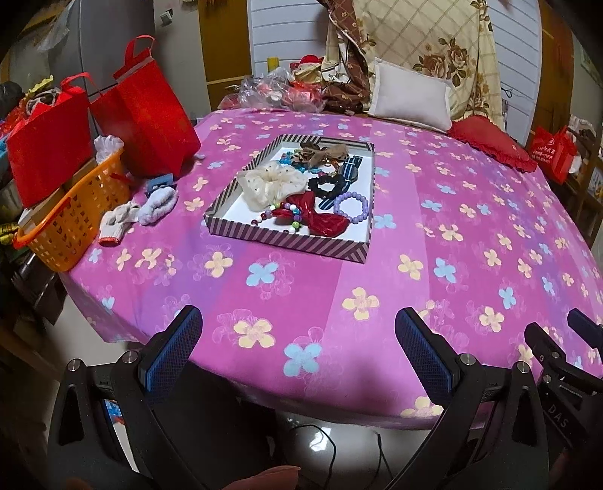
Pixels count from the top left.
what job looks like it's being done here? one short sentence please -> hair accessories and beaded jewellery are being sorted or picked from a shallow box.
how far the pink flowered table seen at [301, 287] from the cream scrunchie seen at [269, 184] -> About 17.9 cm.
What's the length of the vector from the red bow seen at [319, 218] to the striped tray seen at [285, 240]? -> About 6.1 cm.
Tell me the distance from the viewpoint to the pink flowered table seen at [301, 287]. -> About 26.5 cm.
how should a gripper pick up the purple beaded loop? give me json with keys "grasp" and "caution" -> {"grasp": "pinch the beaded band gently from above at one edge", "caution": "lift slowly so it doesn't snag on the things next to it"}
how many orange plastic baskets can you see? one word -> one
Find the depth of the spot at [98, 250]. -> About 31.4 cm.
